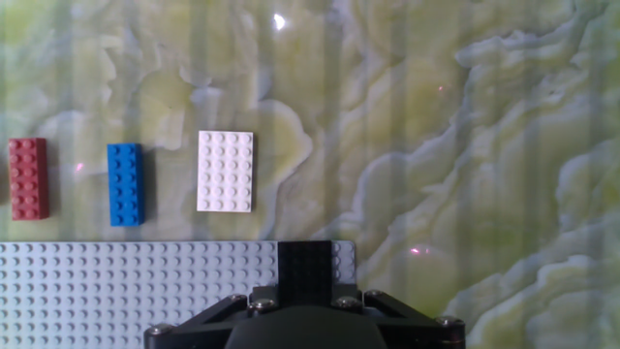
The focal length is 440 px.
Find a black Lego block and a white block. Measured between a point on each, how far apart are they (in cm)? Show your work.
Black Lego block: at (305, 261), depth ≈ 24.9 cm
White block: at (226, 170), depth ≈ 25.9 cm
Gap in the image plane ≈ 7.0 cm
Depth gap = 25.9 - 24.9 = 1.0 cm
Straight-line distance = √(gap in the image plane² + depth gap²) = √(7.0² + 1.0²) = 7.1 cm
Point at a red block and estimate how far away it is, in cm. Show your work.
Location: (28, 178)
Edge pixels: (26, 137), (30, 219)
Size in the image = √((30 - 26)² + (219 - 137)²) = 82 px
Actual size ≈ 4.6 cm
Depth = focal length · actual size / size in the image = 440 · 4.6 / 82 = 24.7 cm
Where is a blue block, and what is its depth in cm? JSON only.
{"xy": [127, 182], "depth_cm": 25.2}
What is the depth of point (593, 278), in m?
0.266
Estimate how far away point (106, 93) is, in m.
0.261
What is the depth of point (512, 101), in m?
0.263
